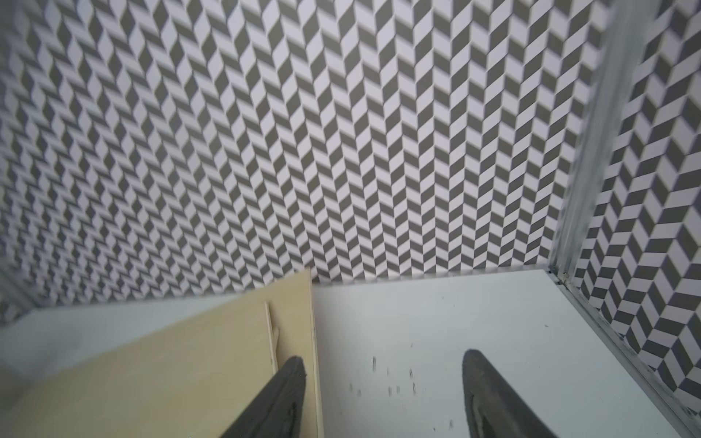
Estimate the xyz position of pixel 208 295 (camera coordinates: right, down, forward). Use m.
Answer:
(-0.324, 0.145, 0.531)

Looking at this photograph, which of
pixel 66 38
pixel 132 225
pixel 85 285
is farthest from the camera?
pixel 85 285

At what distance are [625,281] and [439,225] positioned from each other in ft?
0.901

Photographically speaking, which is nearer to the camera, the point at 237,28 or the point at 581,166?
the point at 237,28

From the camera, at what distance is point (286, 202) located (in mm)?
456

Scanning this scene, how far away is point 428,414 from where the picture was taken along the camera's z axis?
275 mm

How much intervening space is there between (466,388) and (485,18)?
0.396 meters

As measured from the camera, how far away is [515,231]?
450 mm

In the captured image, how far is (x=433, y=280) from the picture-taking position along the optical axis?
460mm

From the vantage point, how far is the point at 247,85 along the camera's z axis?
36.9 cm

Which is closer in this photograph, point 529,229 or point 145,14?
point 145,14

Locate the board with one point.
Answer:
(152, 371)

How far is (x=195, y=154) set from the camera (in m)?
0.423

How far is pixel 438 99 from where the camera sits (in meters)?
0.359

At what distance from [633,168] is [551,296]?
204mm

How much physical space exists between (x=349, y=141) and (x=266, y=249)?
0.886ft

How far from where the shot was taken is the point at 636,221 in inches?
13.29

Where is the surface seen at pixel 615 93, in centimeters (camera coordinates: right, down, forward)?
(34.5, -16.4, 32.8)
